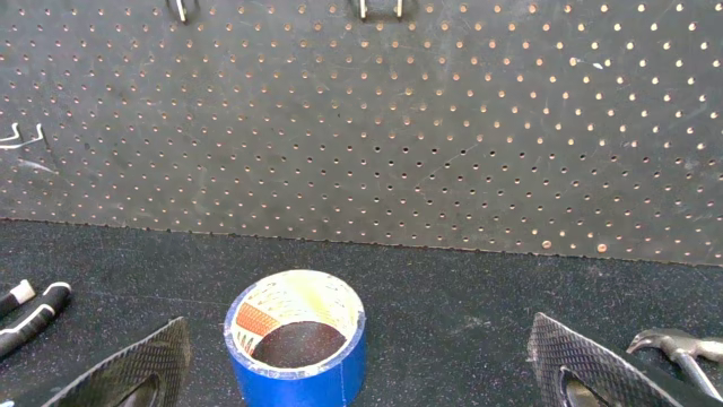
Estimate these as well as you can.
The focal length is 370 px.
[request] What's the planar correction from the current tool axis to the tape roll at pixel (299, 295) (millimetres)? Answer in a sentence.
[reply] The sideways and vertical offset from the gripper's axis to the tape roll at pixel (299, 295) is 48 mm to the left and 120 mm down.
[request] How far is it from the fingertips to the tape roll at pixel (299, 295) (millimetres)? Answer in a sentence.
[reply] Measured from the fingertips, the tape roll at pixel (299, 295) is 192 mm away.
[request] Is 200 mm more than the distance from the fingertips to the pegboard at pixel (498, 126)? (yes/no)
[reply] No.
